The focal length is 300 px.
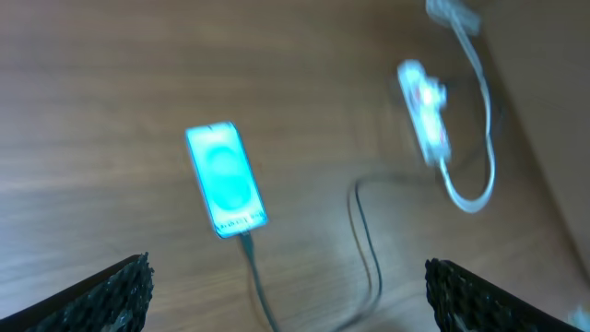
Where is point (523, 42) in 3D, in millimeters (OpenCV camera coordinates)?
(575, -314, 747)

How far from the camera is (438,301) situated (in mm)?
94

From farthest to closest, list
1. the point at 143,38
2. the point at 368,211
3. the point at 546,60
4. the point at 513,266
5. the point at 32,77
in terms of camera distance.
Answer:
the point at 546,60 > the point at 513,266 > the point at 368,211 > the point at 143,38 > the point at 32,77

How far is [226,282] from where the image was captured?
0.361m

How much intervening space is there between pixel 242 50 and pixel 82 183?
0.295 meters

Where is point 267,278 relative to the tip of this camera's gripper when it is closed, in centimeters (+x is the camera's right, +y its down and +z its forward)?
(-3.5, 11.0, 28.8)

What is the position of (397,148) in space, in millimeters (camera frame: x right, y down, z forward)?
(190, -34, 556)

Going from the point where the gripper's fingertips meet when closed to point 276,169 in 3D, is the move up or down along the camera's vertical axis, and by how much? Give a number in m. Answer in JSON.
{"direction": "up", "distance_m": 0.030}

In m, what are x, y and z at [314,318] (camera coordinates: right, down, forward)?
(0.025, 0.201, 0.394)

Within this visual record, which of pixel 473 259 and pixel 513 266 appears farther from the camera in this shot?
pixel 513 266

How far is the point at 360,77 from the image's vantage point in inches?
22.55

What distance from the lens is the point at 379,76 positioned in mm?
597

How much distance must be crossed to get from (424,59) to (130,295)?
74.7 cm

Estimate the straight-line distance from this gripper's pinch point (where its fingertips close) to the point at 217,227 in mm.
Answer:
298

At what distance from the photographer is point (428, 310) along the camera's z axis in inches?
18.77

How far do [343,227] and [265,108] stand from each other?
0.218 metres

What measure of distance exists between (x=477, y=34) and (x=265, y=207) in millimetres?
804

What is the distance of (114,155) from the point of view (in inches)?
13.85

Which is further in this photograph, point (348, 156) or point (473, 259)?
point (473, 259)

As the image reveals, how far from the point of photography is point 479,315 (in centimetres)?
7.5

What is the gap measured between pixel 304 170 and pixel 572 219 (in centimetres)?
73.0

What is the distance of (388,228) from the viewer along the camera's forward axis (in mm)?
492

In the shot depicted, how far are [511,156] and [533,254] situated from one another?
229 millimetres

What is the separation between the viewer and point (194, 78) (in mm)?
425

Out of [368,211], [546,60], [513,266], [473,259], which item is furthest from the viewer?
[546,60]

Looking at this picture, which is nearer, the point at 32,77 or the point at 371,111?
the point at 32,77

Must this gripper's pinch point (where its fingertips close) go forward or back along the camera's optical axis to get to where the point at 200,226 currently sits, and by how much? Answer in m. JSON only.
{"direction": "forward", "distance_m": 0.273}
